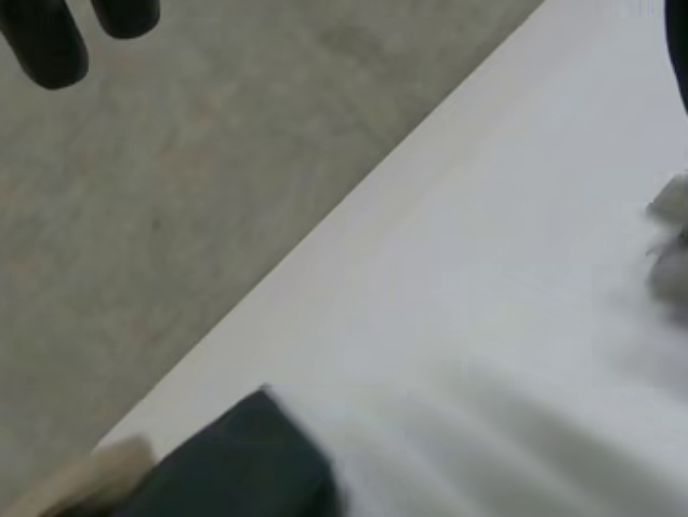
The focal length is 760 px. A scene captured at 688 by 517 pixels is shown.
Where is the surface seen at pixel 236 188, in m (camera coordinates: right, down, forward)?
(-0.095, -0.063, 0.670)

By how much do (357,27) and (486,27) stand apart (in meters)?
0.133

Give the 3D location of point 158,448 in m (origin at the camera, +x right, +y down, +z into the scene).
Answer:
(-0.130, 0.134, 0.537)

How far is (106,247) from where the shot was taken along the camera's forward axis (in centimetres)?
64.3

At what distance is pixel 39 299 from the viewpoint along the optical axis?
63.1 cm

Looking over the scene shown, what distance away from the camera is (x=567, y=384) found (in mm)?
287

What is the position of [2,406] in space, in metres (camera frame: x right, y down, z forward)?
(-0.285, 0.123, 0.634)

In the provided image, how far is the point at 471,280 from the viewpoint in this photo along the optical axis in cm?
39.9

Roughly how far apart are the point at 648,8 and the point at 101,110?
1.408 ft

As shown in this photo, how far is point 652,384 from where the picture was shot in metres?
0.258

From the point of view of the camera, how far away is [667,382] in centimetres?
25.4

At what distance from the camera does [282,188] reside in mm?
684

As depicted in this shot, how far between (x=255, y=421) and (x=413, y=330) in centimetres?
9.7

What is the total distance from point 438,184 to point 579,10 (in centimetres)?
22.1

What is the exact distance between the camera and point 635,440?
246 millimetres

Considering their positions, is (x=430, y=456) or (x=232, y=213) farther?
(x=232, y=213)

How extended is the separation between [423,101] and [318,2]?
133mm

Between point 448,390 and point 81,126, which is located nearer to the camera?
point 448,390

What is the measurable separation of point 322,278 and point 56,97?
267mm

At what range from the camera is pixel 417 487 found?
0.303 meters

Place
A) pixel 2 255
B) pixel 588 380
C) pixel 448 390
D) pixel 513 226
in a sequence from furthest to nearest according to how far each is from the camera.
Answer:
pixel 2 255 > pixel 513 226 > pixel 448 390 > pixel 588 380

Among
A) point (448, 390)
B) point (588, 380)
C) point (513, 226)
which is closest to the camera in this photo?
point (588, 380)

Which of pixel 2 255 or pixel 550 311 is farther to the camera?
pixel 2 255
